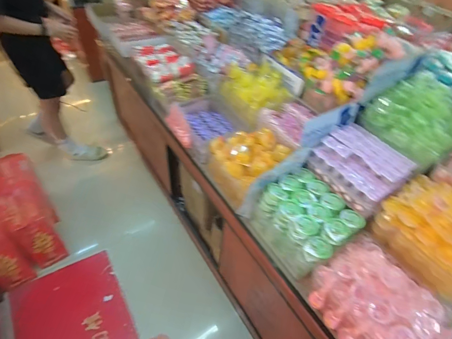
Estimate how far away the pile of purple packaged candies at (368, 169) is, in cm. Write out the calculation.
Opposite edges: (328, 133), (392, 192)
Actual span ~ 29.5 cm
Span in the image = sqrt((392 - 328)**2 + (192 - 133)**2) = 87 px
Focal length ~ 280 px
Distance from the camera = focal length * actual span / span in the image = 280 * 29.5 / 87 = 94.9 cm
